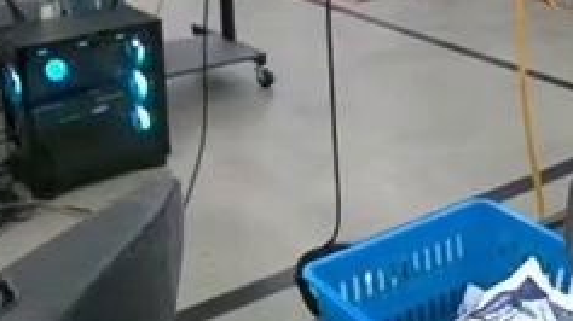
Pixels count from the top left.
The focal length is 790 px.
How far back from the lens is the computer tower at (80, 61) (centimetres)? It's about 218.2 cm away.
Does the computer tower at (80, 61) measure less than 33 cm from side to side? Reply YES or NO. NO
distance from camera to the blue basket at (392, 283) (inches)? It's about 13.9 in away.
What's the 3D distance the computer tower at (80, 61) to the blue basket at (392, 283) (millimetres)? Roughly 1945 mm.
